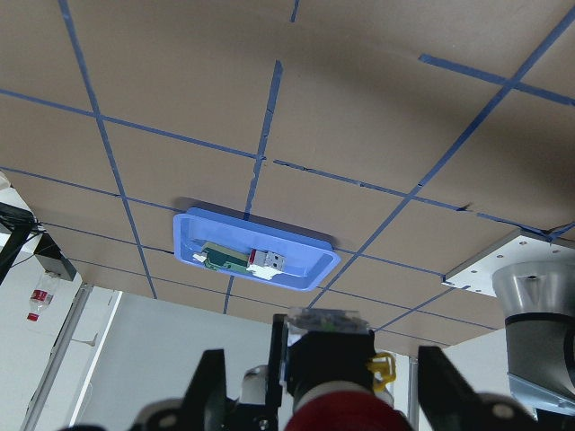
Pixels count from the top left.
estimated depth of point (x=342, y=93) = 48.4 cm
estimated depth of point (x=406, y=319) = 115.3 cm
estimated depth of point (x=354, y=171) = 60.8 cm
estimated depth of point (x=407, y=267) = 86.3 cm
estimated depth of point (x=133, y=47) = 47.7 cm
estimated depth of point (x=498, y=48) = 40.2 cm
